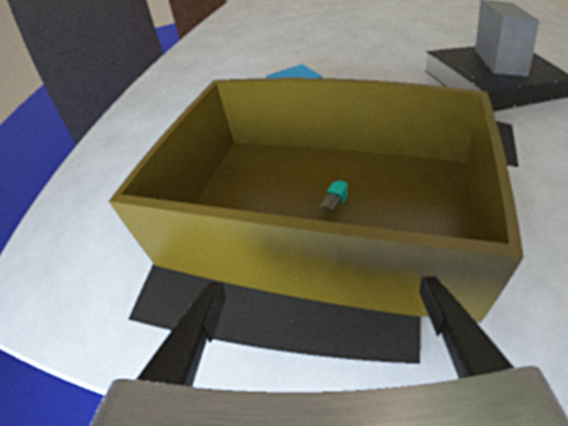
Is the spot at x=371, y=263 at a shallower depth than the spot at x=565, y=141?
1. Yes 2. No
Answer: 1. Yes
I need to know which of the block at pixel x=506, y=37 and the plug at pixel x=335, y=197 is farther from the camera.
1. the plug 2. the block
Answer: 2. the block
Of the two, the spot at x=497, y=310 and the book at pixel x=499, y=85, which one is farther back?
1. the book at pixel x=499, y=85 2. the spot at x=497, y=310
Answer: 1. the book at pixel x=499, y=85
Camera distance of the spot at x=336, y=322?
1. 226 millimetres 2. 482 millimetres
Answer: 1. 226 millimetres
I'd like the distance from the camera to the spot at x=59, y=279.
1. 301 millimetres 2. 195 millimetres 3. 466 millimetres
Answer: 1. 301 millimetres
